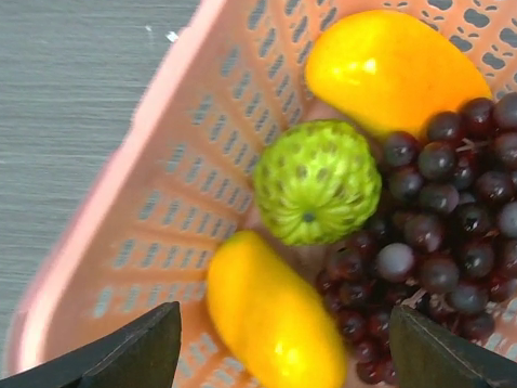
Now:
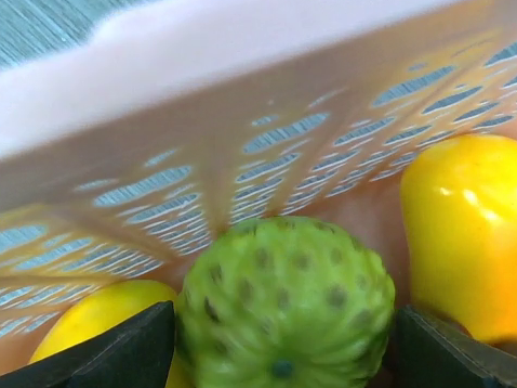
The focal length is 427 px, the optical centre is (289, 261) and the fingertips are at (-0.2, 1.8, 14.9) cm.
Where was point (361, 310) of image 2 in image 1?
[319, 170]
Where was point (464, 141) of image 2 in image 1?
[319, 41]
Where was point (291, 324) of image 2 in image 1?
[292, 195]
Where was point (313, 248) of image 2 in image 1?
[284, 151]
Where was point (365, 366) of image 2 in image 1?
[347, 194]
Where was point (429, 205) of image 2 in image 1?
[323, 87]
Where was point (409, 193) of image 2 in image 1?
[314, 87]
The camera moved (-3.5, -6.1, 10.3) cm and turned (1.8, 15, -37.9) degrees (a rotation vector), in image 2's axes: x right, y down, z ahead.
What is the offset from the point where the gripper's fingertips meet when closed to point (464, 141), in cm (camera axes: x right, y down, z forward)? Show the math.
Same point in image 1: (319, 41)
Lens distortion: small
Corrected for the turn = (319, 41) rotated by (-1.8, -15, 37.9) degrees = (336, 89)
Parallax in x = 336 − 464 = -128 px
Pixels from centre = 336 − 289 = 47 px
Depth = (focal length × move right − pixels from centre × move ahead) ÷ parallax = (427 × (-3.5) − 47 × 10.3) ÷ (-128) = (-1494.5 − 484.1) ÷ (-128) = -1978.6 ÷ (-128) = 15.5 cm
Right of the camera = (x − centre x) × depth ÷ focal length = (464 − 289) × 15.5 ÷ 427 = 6.4 cm
Down from the camera = (y − centre y) × depth ÷ focal length = (141 − 261) × 15.5 ÷ 427 = -4.4 cm
From the fingertips = (right, down, depth) − fingertips = (6.4, -4.4, 15.5) − (-0.2, 1.8, 14.9) = (6.6, -6.2, 0.6) cm
Between the fingers? no
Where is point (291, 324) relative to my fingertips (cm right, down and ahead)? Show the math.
Same point in image 1: (292, 195)
Lens distortion: small
Corrected for the turn = (292, 195) rotated by (-1.8, -15, 37.9) degrees = (223, 187)
Parallax in y = 187 − 324 = -137 px
Pixels from centre = 187 − 261 = -74 px
Depth = (focal length × move down − pixels from centre × move ahead) ÷ parallax = (427 × (-6.1) − (-74) × 10.3) ÷ (-137) = (-2604.7 − (-762.2)) ÷ (-137) = -1842.5 ÷ (-137) = 13.4 cm
Right of the camera = (x − centre x) × depth ÷ focal length = (291 − 289) × 13.4 ÷ 427 = 0.1 cm
Down from the camera = (y − centre y) × depth ÷ focal length = (324 − 261) × 13.4 ÷ 427 = 2.0 cm
From the fingertips = (right, down, depth) − fingertips = (0.1, 2.0, 13.4) − (-0.2, 1.8, 14.9) = (0.3, 0.2, -1.5) cm
Between the fingers? maybe
